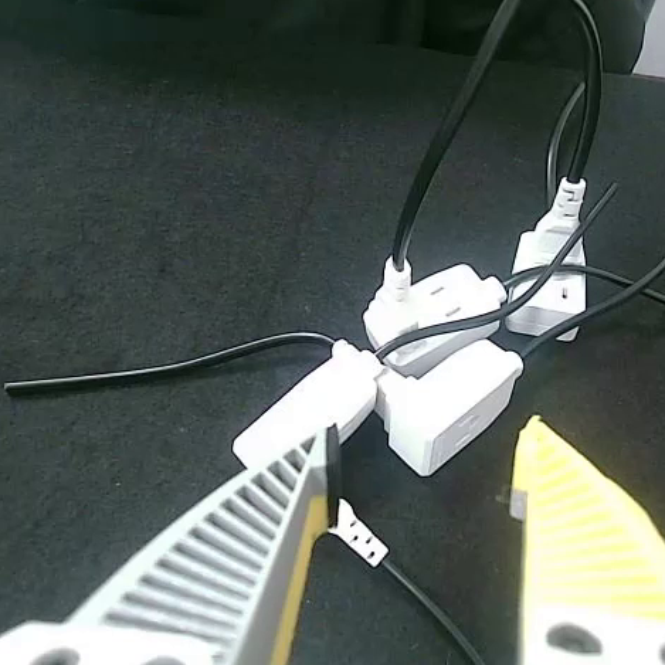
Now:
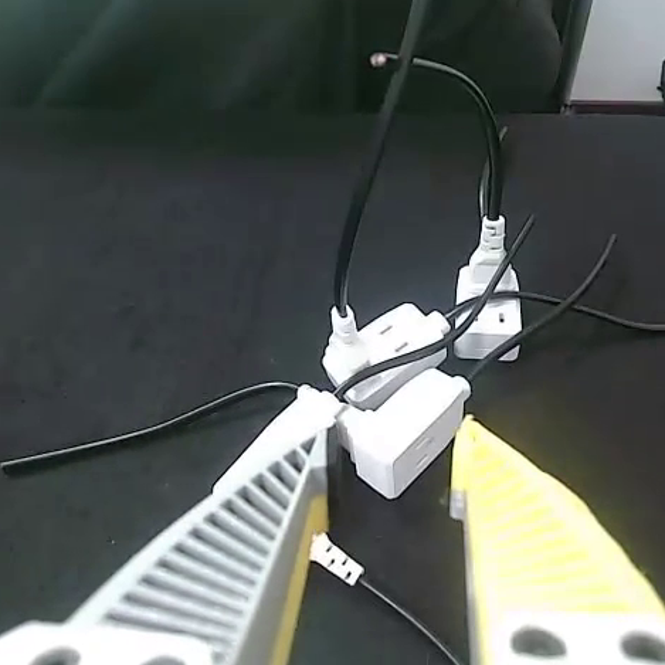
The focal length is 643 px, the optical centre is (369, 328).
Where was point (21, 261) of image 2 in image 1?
[46, 166]
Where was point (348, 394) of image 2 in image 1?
[389, 357]
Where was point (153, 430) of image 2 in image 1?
[172, 368]
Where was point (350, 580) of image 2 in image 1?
[373, 561]
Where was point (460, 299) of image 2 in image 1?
[519, 267]
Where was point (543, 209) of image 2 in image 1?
[617, 179]
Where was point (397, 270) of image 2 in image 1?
[451, 226]
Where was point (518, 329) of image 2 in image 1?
[581, 308]
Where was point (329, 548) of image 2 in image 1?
[353, 523]
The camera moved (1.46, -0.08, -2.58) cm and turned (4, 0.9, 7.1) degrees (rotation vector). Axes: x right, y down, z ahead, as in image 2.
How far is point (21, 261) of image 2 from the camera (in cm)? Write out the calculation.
Same point in image 1: (46, 166)
Lens distortion: small
Corrected for the turn = (46, 166) rotated by (-4, -0.9, -7.1) degrees = (23, 253)
Parallax in y = 253 - 261 = -8 px, too small to triangulate
Depth by eye ≈ 34.2 cm
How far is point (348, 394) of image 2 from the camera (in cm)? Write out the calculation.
Same point in image 1: (389, 357)
Lens distortion: small
Corrected for the turn = (389, 357) rotated by (-4, -0.9, -7.1) degrees = (385, 400)
Parallax in x = 385 - 348 = 37 px
Pixels from centre = 385 - 369 = 16 px
Depth = (focal length × move right - pixels from centre × move ahead) / parallax = (643 × 1.46 - 16 × (-2.58)) / 37 = (938.78 - (-41.28)) / 37 = 980.06 / 37 = 26.5 cm
